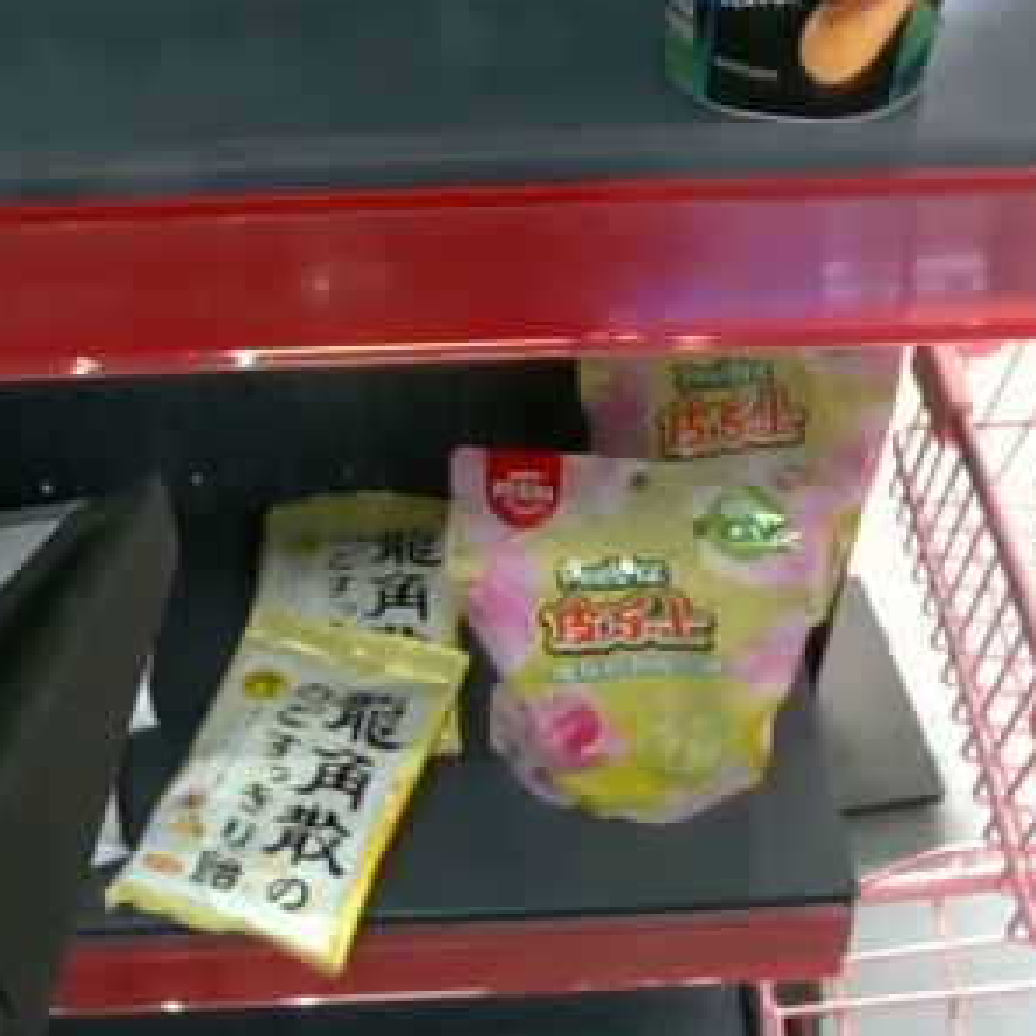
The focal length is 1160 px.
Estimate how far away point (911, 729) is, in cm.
119.2
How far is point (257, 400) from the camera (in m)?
0.702
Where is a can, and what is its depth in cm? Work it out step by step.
Location: (799, 1)
Endpoints: (666, 22), (939, 22)
Apparent size = 939 − 666 = 273 px
Actual size ≈ 6.2 cm
Distance = focal length × actual size / apparent size = 1160 × 6.2 / 273 = 26.3 cm
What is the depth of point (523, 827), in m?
0.617
